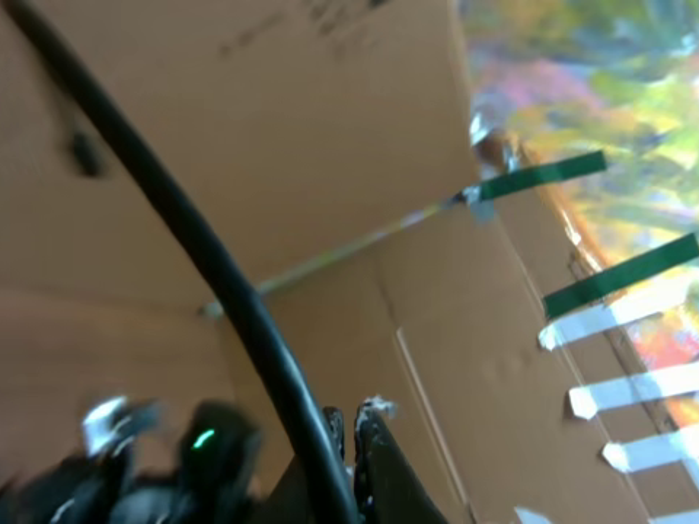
Where along the depth axis is the point at (526, 270), counting from the camera?
A) 0.524 m
B) 1.004 m
Answer:
B
Where along the depth axis is the point at (466, 325), counting from the camera?
A) 0.159 m
B) 0.296 m
C) 0.550 m
D) 1.023 m
Answer:
D
Where along the depth axis is the point at (10, 181), counting from the camera?
A) 0.264 m
B) 0.553 m
C) 1.157 m
D) 0.126 m
Answer:
B
Where along the depth axis is the point at (178, 296), counting from the camera?
A) 1.046 m
B) 1.673 m
Answer:
A
